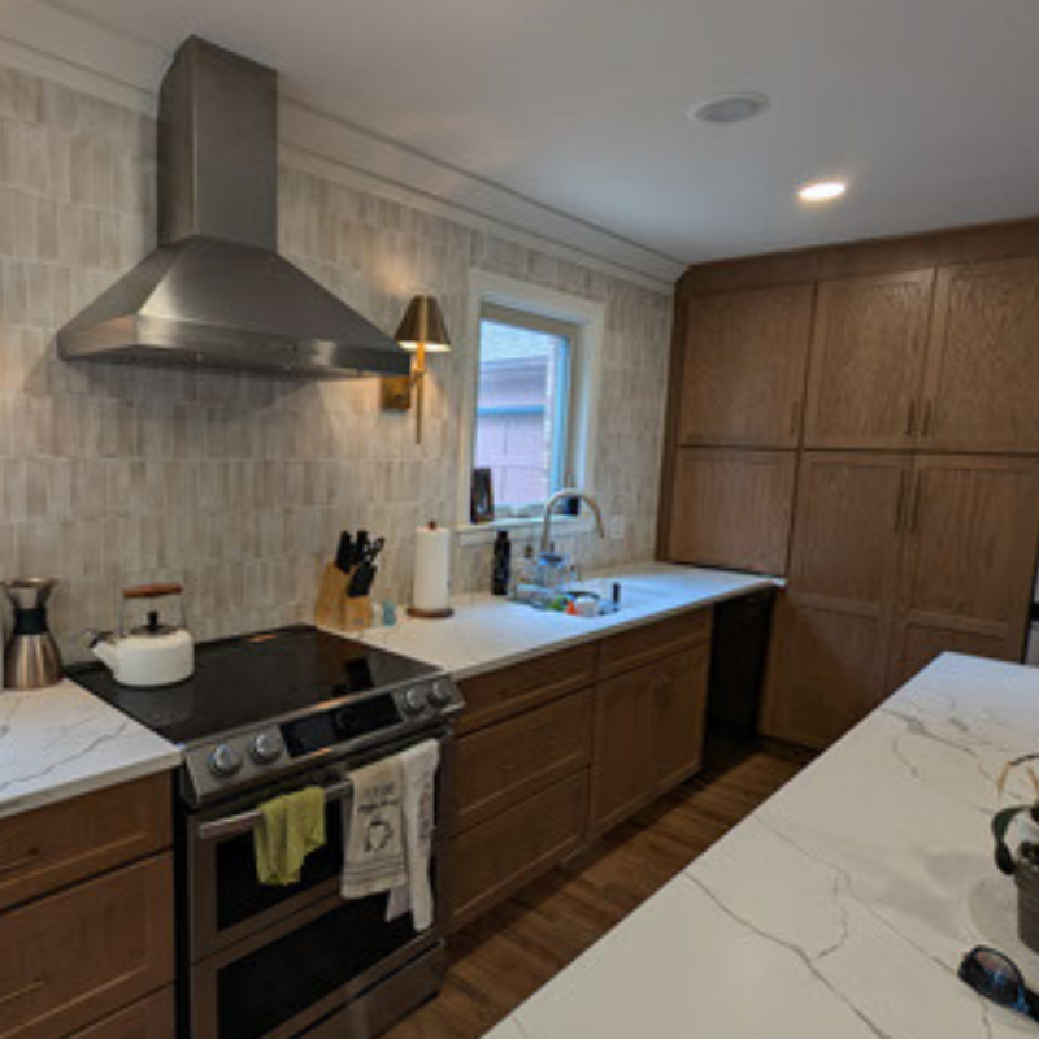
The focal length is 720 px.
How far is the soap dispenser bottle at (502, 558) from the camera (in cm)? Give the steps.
Opposite edges: (503, 529), (500, 595)
Physical size ≈ 26.4 cm
Size in pixels = √((503 − 500)² + (595 − 529)²) = 66 px
Distance = focal length × physical size ÷ size in pixels = 720 × 26.4 ÷ 66 = 288.0 cm
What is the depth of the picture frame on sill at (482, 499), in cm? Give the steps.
Opposite edges: (482, 467), (482, 524)
Physical size ≈ 23.7 cm
Size in pixels = 524 − 467 = 57 px
Distance = focal length × physical size ÷ size in pixels = 720 × 23.7 ÷ 57 = 299.4 cm
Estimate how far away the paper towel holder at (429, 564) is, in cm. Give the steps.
Opposite edges: (430, 521), (430, 618)
Physical size ≈ 33.1 cm
Size in pixels = 618 − 521 = 97 px
Distance = focal length × physical size ÷ size in pixels = 720 × 33.1 ÷ 97 = 245.7 cm
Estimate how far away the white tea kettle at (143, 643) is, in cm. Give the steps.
Opposite edges: (144, 583), (144, 689)
Physical size ≈ 24.7 cm
Size in pixels = 689 − 583 = 106 px
Distance = focal length × physical size ÷ size in pixels = 720 × 24.7 ÷ 106 = 167.8 cm
